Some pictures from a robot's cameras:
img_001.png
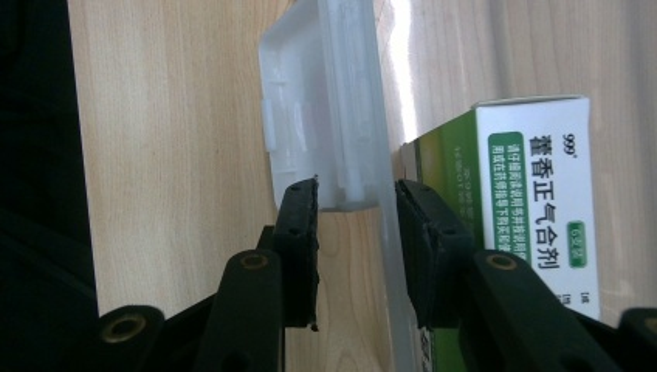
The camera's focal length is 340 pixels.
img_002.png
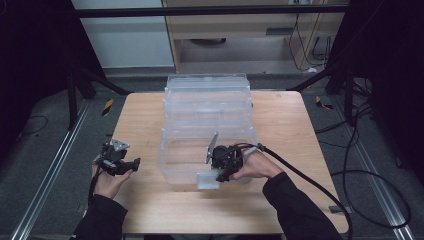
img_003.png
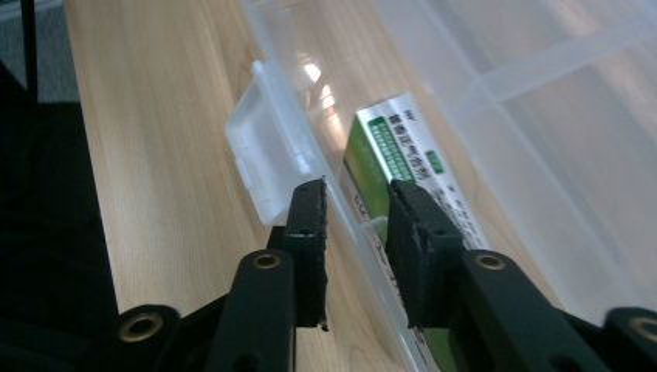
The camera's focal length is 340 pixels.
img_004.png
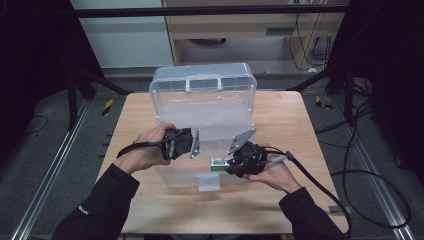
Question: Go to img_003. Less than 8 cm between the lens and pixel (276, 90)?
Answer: No.

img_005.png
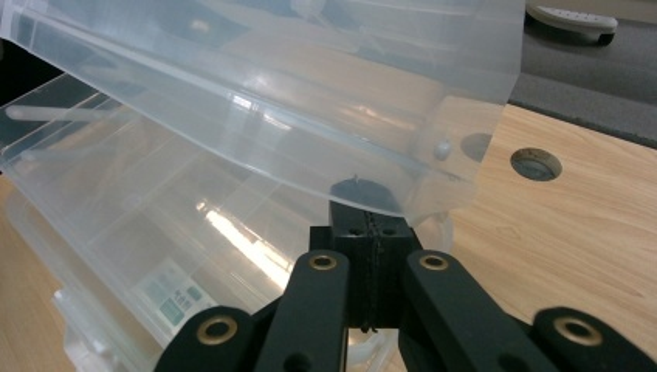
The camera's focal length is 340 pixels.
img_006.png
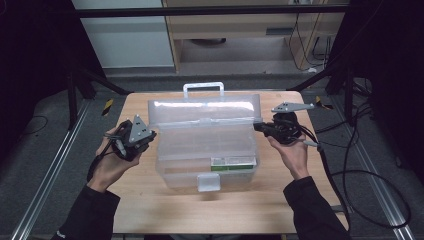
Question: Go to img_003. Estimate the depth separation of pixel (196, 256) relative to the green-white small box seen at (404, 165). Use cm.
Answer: 7.7 cm.

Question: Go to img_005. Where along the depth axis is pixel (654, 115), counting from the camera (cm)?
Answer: 119.3 cm.

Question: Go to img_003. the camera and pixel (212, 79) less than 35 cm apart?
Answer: Yes.

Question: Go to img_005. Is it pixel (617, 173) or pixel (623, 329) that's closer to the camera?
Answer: Pixel (623, 329).

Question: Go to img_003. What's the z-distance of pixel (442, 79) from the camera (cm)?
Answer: 27.7 cm.

